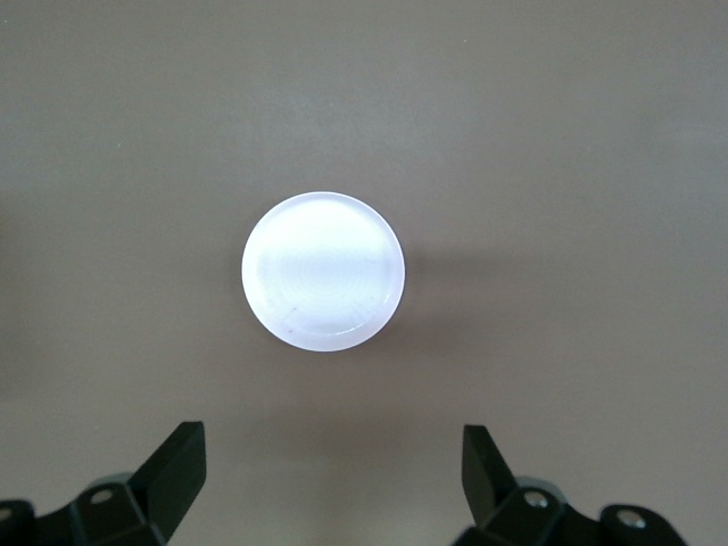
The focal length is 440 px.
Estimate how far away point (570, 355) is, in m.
0.538
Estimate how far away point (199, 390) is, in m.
0.536
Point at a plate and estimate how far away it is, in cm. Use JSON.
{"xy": [322, 270], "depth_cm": 51.0}
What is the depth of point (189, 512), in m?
0.561
